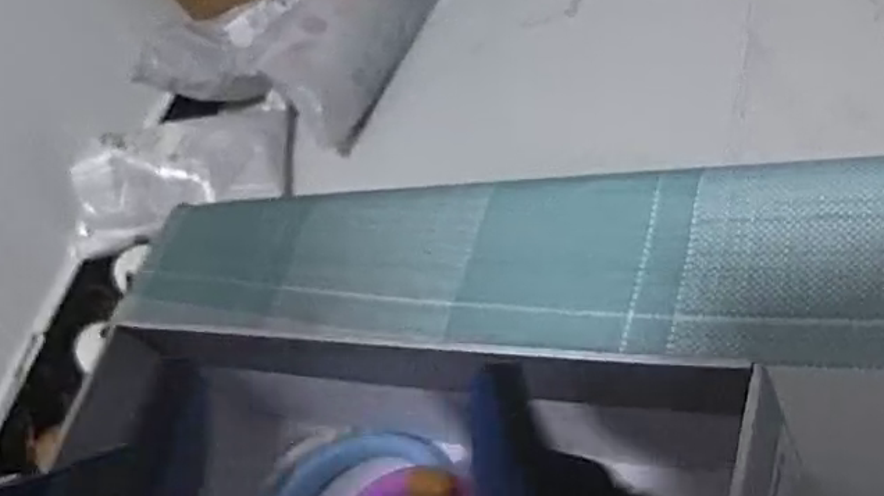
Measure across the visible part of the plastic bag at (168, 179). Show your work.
Real size ≈ 28.2 cm
Endpoints: (75, 201), (288, 153)
Size in pixels = √((288 - 75)² + (201 - 153)²) = 218 px
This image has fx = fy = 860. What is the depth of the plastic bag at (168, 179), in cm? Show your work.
Depth = focal length × real size / size in pixels = 860 × 28.2 / 218 = 111.2 cm
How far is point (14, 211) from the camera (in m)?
1.03
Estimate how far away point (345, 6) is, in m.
1.02
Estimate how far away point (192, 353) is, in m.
0.24
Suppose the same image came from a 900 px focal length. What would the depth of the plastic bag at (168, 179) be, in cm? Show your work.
Depth = focal length × real size / size in pixels = 900 × 28.2 / 218 = 116.4 cm
